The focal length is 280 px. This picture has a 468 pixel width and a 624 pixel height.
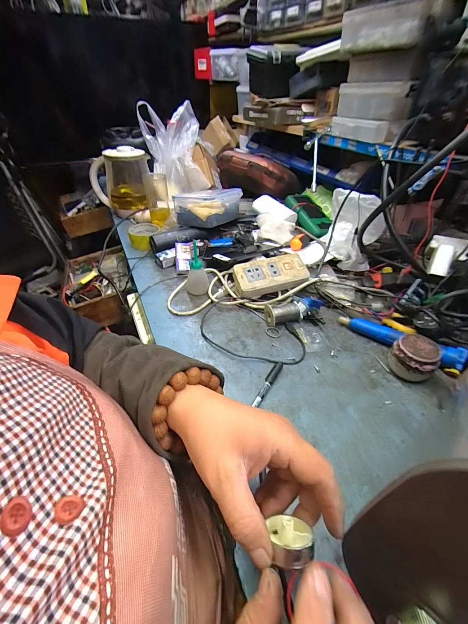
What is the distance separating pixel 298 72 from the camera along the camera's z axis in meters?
0.775

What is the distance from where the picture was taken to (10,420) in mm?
162

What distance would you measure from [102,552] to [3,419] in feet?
0.315

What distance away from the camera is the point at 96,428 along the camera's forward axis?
221 millimetres

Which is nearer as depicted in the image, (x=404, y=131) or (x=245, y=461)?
(x=245, y=461)

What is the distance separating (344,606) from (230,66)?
4.575 ft

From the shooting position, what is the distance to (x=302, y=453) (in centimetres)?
21.5

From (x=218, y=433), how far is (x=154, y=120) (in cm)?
99.3

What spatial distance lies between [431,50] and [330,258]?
1.233ft

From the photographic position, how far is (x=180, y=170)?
894 millimetres

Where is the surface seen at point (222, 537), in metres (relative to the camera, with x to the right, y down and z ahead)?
(-0.011, 0.233, 0.289)

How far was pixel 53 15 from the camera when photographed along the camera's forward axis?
1.193m

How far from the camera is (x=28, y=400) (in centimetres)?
18.3

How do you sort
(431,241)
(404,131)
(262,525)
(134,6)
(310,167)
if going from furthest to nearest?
1. (134,6)
2. (310,167)
3. (431,241)
4. (404,131)
5. (262,525)

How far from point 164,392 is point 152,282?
1.430 feet

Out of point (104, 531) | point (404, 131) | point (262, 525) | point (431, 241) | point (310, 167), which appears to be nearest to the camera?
point (104, 531)

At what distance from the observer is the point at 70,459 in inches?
7.31

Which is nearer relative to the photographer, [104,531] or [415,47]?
[104,531]

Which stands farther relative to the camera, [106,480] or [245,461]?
[245,461]

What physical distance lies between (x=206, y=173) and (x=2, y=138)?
1412 millimetres

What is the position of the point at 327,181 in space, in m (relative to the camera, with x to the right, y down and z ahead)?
(0.287, -0.403, 0.858)

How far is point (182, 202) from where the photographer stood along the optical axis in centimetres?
75.3

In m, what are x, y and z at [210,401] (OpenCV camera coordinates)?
(-0.021, 0.082, 0.257)
